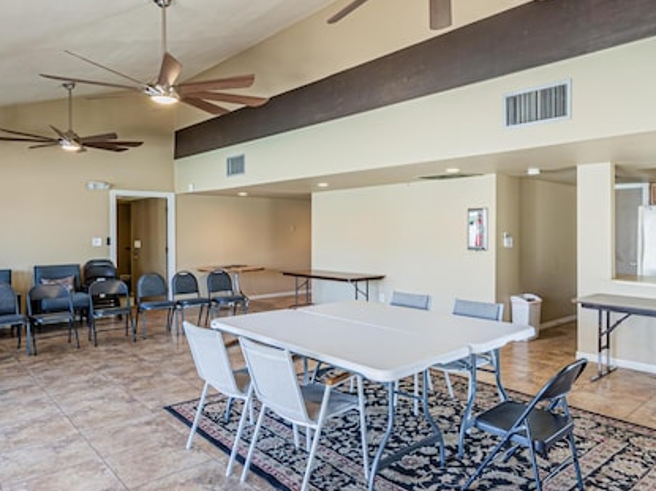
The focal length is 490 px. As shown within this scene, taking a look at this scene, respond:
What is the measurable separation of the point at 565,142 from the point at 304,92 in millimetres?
3439

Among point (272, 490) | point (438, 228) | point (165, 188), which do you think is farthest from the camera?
point (165, 188)

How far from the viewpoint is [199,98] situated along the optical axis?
16.2 feet

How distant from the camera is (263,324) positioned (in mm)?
3564

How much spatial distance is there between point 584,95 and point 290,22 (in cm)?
362

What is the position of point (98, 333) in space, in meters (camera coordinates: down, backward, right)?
(1.16, -6.79, -3.02)

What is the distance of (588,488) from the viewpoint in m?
2.57

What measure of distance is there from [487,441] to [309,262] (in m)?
7.82

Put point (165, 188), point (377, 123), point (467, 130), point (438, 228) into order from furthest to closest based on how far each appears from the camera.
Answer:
point (165, 188), point (438, 228), point (377, 123), point (467, 130)

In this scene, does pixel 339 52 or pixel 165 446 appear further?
pixel 339 52

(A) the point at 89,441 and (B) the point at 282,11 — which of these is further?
(B) the point at 282,11

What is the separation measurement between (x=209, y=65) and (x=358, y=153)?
9.73 feet

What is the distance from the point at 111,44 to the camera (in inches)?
190

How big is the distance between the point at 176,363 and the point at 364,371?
336 cm

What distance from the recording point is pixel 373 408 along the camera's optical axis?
380 centimetres

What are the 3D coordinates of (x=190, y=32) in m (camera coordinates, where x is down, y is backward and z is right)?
(-2.19, -5.10, -1.39)

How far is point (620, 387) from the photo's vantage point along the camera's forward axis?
164 inches

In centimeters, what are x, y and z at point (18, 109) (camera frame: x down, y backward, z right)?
(-198, -740, -446)

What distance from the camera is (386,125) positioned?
5.18 m

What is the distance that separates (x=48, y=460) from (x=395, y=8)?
186 inches

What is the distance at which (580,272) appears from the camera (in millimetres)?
4952

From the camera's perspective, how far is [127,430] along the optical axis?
3.55m

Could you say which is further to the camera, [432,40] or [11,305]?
[11,305]
